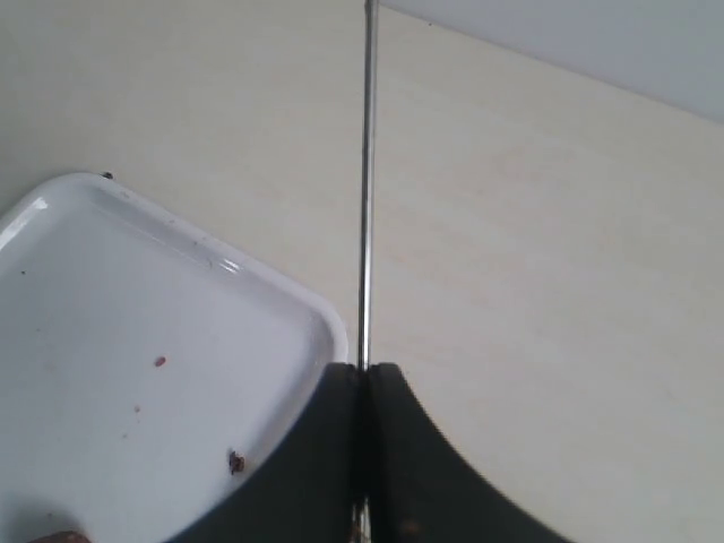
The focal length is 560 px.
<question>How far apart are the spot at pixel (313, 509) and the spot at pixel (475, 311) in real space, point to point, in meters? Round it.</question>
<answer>0.20</answer>
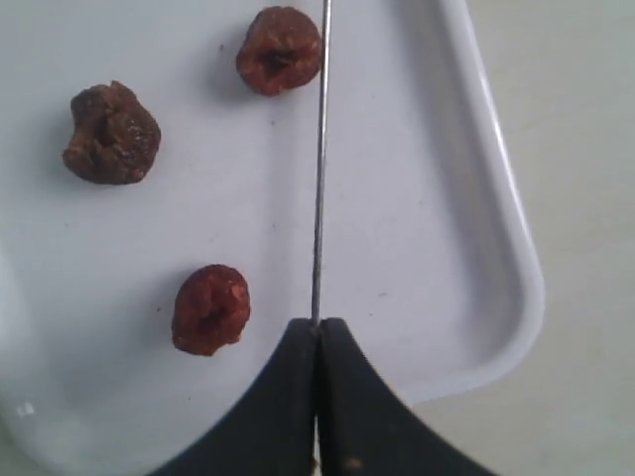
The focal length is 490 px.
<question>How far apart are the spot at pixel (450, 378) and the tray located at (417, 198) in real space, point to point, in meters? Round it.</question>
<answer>0.06</answer>
